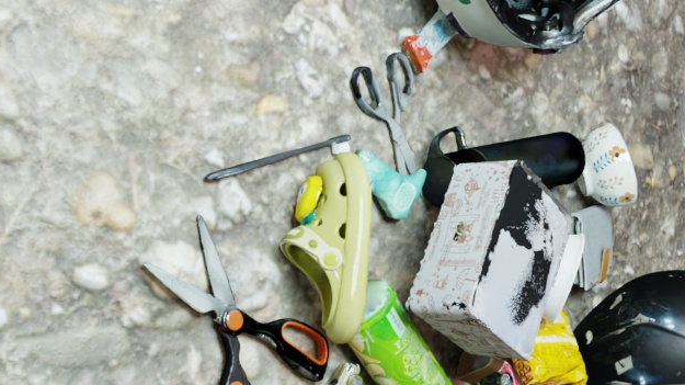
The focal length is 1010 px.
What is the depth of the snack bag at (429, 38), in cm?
111.9
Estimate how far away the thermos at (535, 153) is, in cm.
118.8
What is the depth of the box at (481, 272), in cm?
108.3
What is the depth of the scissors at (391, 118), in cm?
108.6
